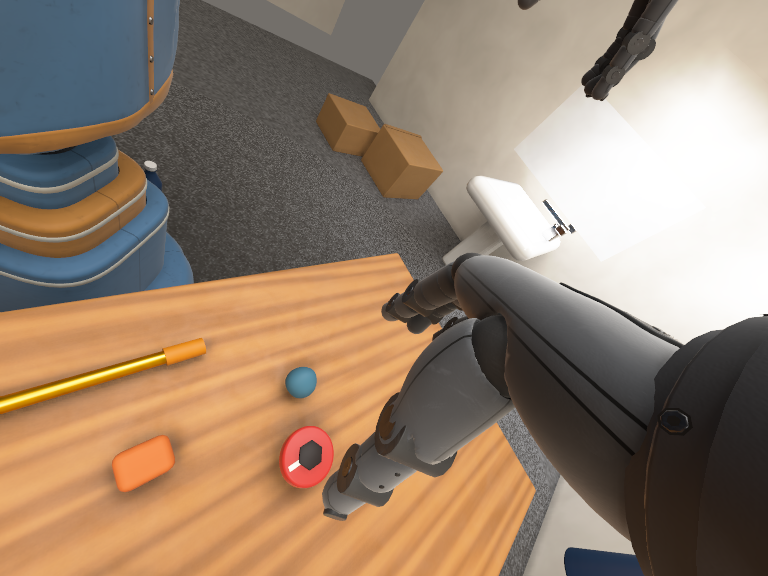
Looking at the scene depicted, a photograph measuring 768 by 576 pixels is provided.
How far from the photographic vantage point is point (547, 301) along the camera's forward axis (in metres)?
0.07

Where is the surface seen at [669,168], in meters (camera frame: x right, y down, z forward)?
(1.670, -0.699, 1.664)

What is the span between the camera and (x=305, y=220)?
1.64 m

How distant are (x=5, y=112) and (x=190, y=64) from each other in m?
2.00

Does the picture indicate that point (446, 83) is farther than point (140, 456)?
Yes

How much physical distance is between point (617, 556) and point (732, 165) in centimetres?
208.9

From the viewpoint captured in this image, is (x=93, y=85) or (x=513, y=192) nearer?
(x=93, y=85)

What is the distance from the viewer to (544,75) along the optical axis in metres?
1.99

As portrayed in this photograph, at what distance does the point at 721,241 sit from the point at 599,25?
1.48 meters

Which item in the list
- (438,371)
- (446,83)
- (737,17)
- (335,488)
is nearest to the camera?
(438,371)

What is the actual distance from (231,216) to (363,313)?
114.0cm

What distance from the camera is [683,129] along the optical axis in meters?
1.60

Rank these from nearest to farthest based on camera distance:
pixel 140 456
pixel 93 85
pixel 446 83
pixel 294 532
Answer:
pixel 140 456 < pixel 294 532 < pixel 93 85 < pixel 446 83

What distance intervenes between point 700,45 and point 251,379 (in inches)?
101.77

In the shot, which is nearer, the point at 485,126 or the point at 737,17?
the point at 737,17

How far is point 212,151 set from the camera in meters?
1.50

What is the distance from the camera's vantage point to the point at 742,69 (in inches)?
56.34

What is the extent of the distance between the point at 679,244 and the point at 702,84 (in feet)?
2.79

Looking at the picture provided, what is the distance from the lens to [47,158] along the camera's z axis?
0.47m

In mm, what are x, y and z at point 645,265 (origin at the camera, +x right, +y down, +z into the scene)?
(1666, -143, 1813)

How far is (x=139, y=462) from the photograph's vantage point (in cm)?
26.9

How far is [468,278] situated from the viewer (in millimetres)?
112

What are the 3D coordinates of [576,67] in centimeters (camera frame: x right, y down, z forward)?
(126.2, -144.5, 186.4)
